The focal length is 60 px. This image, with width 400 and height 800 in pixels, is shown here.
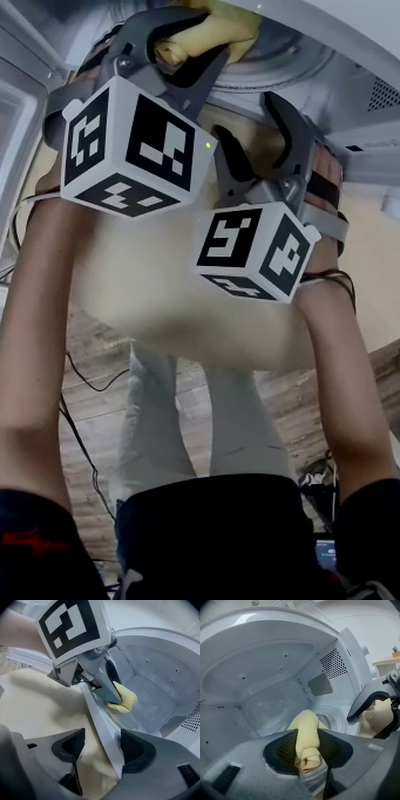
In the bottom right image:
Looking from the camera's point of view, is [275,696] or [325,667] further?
[275,696]

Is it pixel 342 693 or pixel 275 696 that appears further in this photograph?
pixel 275 696

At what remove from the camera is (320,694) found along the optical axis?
223mm

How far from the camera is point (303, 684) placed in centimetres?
27.6

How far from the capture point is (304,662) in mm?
181

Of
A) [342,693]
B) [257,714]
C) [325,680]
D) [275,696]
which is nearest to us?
[342,693]

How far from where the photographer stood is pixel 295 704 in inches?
12.53

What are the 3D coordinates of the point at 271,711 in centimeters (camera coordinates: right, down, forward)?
(-12.7, 5.2, 26.4)

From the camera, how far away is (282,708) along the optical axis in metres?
0.289

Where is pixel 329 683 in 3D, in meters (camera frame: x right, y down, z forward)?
(0.086, -0.050, 0.167)

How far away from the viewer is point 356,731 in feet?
0.252

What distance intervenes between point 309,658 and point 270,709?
0.251m

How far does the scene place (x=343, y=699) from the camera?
150 millimetres

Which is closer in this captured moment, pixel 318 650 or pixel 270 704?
pixel 318 650

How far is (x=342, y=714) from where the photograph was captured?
13.1cm

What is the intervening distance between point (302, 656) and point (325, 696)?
5.81 inches

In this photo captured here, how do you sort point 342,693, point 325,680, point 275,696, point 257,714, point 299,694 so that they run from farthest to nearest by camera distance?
point 299,694
point 275,696
point 257,714
point 325,680
point 342,693

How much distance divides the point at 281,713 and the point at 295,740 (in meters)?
0.214

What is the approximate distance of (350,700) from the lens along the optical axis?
0.444ft

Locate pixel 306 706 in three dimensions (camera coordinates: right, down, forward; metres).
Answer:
(0.034, 0.035, 0.323)

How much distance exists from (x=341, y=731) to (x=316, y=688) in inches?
6.54

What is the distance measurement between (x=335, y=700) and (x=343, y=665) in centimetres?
10.6
